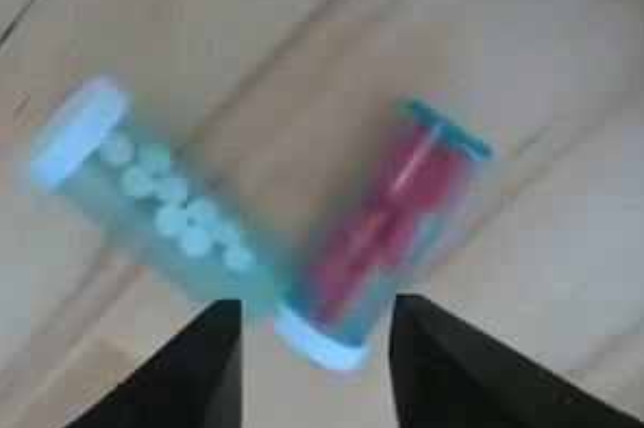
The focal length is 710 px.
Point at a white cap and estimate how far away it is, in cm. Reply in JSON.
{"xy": [333, 355], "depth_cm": 16.6}
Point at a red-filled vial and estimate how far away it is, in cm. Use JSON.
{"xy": [377, 246], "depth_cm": 16.4}
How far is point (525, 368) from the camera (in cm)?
8.0
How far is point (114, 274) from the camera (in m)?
0.180
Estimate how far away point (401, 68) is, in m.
0.165
